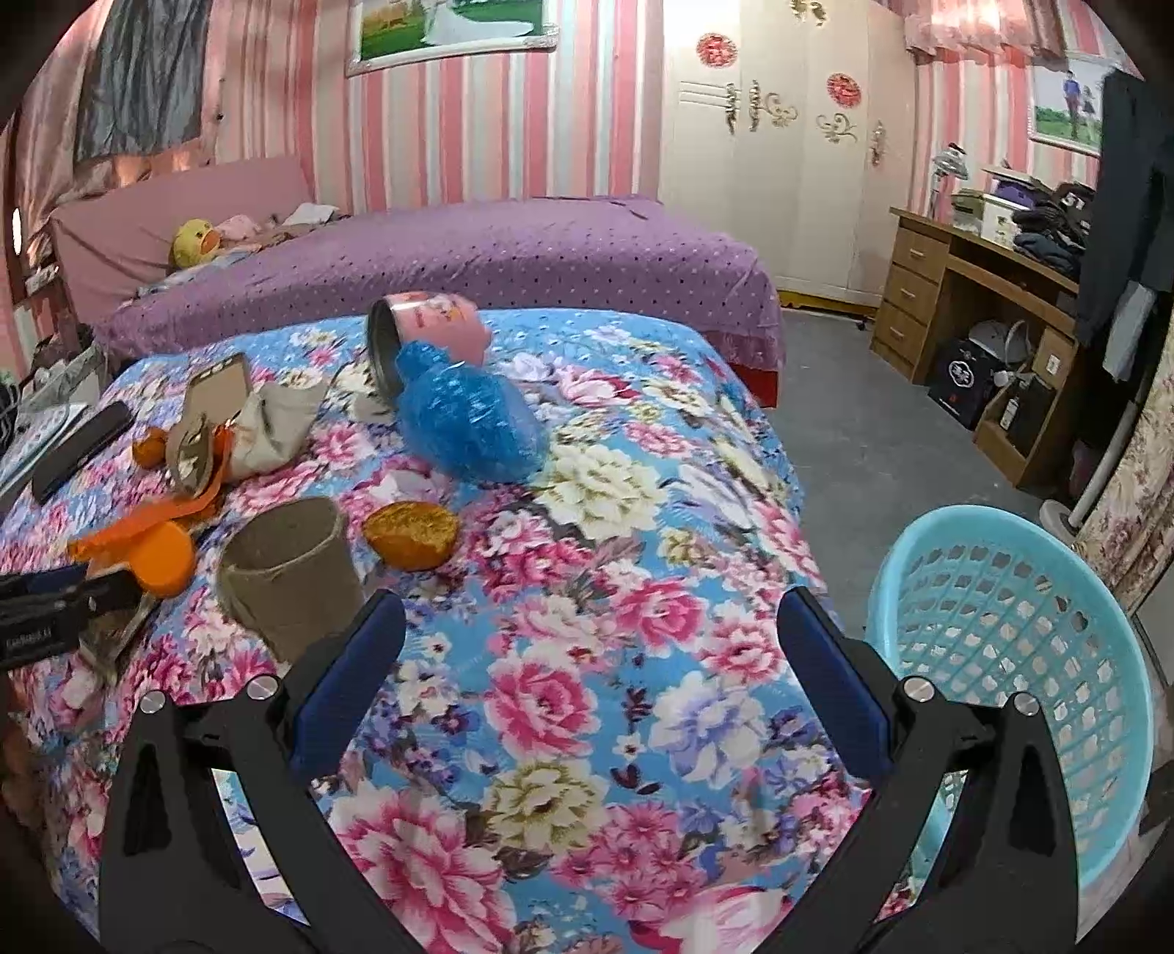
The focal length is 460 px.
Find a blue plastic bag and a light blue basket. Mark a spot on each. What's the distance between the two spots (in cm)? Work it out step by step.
Blue plastic bag: at (467, 419), depth: about 20.2 cm
Light blue basket: at (963, 571), depth: about 22.2 cm
Gap in the image plane: about 32.4 cm
Depth gap = 22.2 - 20.2 = 2.0 cm
Total distance = sqrt(gap in the image plane^2 + depth gap^2) = sqrt(32.4^2 + 2.0^2) = 32.5 cm
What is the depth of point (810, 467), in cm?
109.8
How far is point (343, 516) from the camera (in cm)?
14.1
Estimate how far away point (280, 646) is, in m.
0.131
